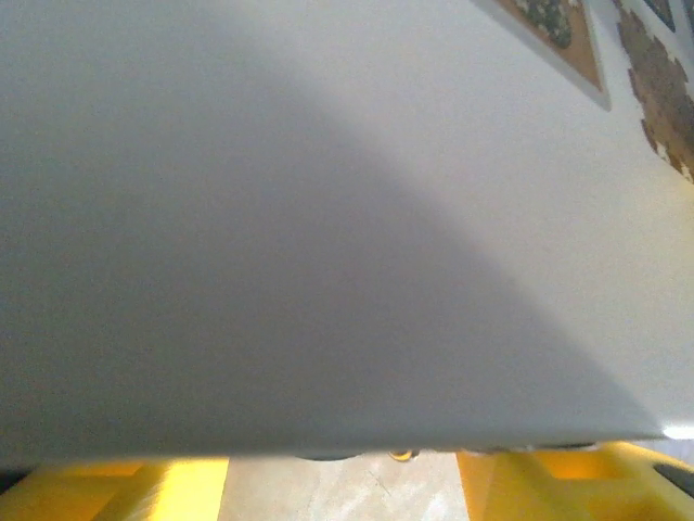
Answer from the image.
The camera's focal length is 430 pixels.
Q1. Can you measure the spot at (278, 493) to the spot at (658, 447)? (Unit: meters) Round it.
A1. ~0.22 meters

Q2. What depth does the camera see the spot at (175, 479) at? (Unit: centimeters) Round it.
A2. 6 centimeters or so.

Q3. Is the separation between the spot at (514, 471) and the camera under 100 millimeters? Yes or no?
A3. Yes.

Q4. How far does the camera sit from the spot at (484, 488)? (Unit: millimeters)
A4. About 75 millimeters from the camera.

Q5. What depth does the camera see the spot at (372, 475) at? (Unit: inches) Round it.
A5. It's 5 inches away.

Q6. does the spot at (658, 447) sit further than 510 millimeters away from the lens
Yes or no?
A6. No.

